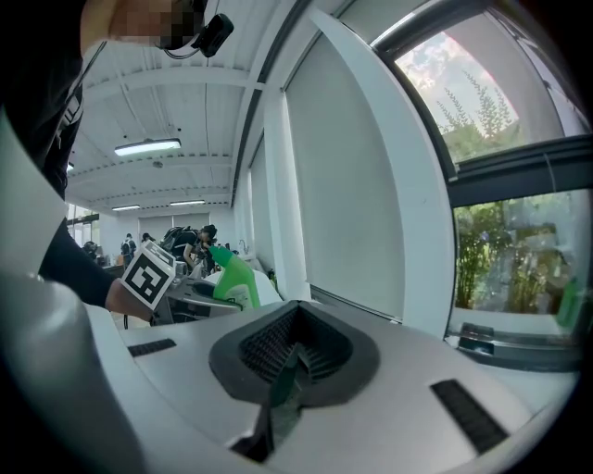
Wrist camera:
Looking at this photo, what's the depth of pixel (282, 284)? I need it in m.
About 1.010 metres.
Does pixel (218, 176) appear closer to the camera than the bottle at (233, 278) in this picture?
No.
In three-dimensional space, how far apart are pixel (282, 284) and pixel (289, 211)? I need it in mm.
They're about 545 millimetres apart.
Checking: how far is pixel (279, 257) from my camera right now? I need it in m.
1.008 metres or so.
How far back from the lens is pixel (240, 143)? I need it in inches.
That's 78.9 inches.
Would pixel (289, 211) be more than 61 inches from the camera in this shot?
No.
